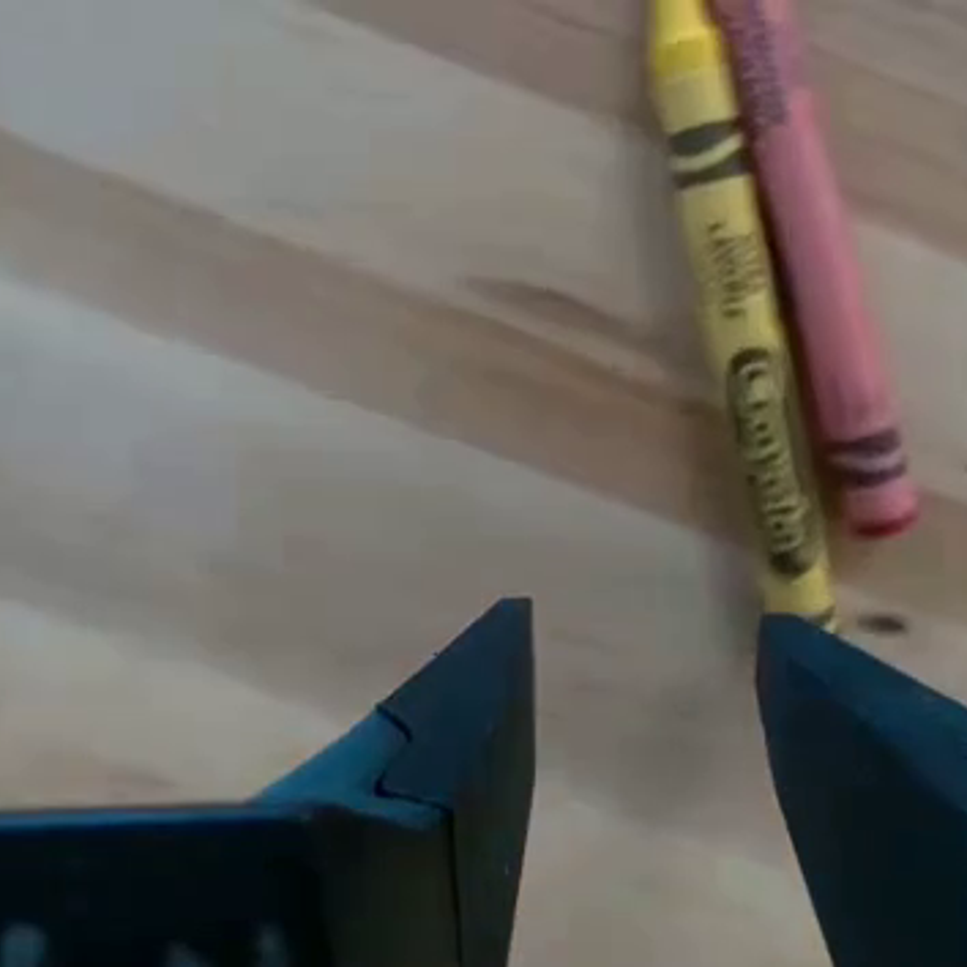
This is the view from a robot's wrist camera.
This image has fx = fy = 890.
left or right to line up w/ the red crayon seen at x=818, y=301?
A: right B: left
A
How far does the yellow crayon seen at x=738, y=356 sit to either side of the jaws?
0.8 cm right.
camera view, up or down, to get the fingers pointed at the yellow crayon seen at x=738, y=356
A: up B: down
A
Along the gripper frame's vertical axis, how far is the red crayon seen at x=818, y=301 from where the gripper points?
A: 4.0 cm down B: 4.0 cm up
B
